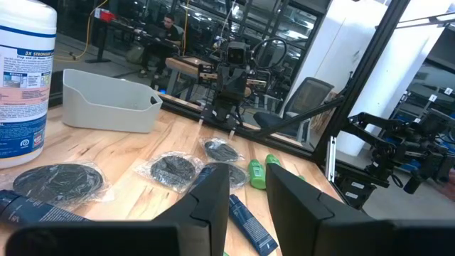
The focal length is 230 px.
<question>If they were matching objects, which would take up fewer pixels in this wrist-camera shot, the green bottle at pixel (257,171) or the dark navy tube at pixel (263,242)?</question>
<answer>The green bottle</answer>
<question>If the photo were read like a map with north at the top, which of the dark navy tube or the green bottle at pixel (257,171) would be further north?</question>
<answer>The green bottle</answer>
